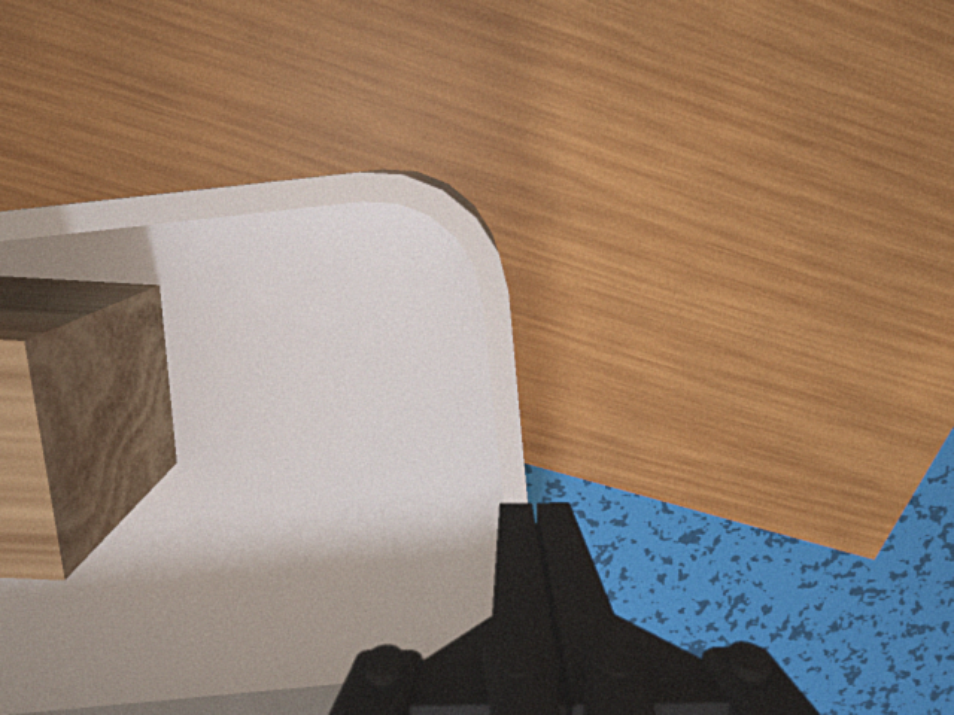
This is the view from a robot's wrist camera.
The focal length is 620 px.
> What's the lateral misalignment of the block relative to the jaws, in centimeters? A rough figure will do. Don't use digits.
nine centimetres left
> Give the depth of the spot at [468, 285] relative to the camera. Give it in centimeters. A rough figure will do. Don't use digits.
fifteen centimetres
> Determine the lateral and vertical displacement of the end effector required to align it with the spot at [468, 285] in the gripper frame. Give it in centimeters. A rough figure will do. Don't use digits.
one centimetre left, then three centimetres up
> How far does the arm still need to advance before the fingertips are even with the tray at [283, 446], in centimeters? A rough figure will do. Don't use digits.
six centimetres
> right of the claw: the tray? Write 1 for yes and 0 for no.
0
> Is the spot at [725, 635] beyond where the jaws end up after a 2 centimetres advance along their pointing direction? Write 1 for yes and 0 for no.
1
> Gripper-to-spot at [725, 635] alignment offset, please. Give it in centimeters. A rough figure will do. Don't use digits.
seven centimetres right, then eight centimetres down
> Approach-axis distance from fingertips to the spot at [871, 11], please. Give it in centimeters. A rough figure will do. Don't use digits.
six centimetres
